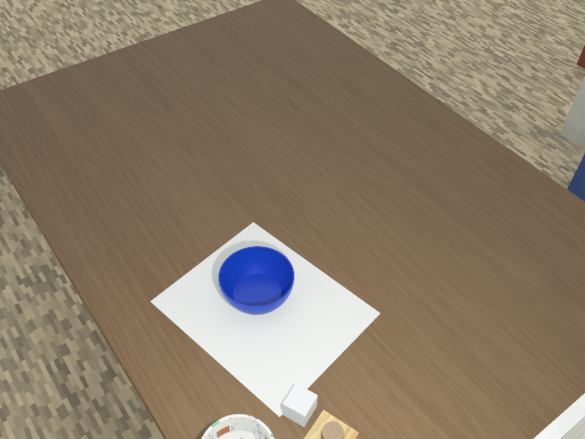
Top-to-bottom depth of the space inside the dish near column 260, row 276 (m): 0.056
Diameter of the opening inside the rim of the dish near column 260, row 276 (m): 0.136
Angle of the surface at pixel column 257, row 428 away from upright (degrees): 1
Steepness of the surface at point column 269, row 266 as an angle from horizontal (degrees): 60
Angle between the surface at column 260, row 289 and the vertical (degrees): 90
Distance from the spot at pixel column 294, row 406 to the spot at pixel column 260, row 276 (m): 0.298
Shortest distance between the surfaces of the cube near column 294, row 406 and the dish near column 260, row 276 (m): 0.149
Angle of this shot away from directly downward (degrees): 42
